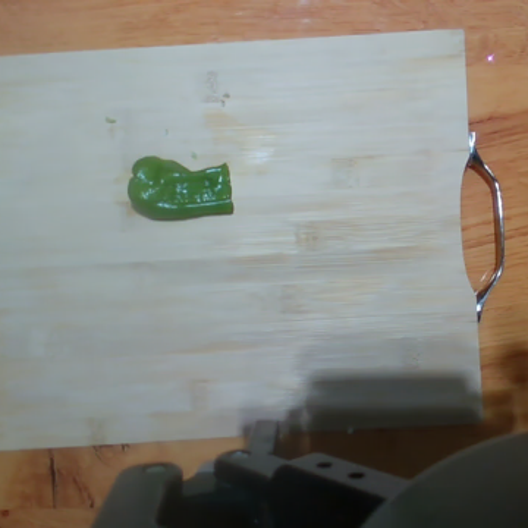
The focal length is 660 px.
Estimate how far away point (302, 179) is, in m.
0.409
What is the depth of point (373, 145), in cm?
40.9
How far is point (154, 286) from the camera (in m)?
0.411
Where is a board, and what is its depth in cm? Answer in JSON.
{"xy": [140, 329], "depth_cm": 41.2}
